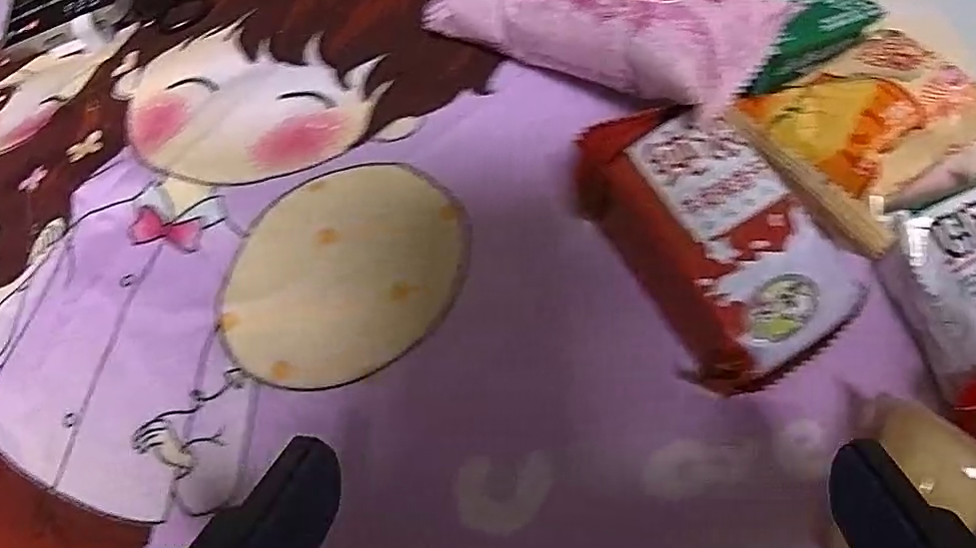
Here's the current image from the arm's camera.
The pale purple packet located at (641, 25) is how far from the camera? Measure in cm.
Close to 14.2 cm.
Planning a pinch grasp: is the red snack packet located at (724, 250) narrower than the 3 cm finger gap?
No.
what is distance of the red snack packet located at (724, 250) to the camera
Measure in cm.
About 14.0 cm from the camera.
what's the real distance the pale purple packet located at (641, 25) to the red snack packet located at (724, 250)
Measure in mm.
Close to 59 mm.
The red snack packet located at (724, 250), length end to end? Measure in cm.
Looks like 7.2 cm.
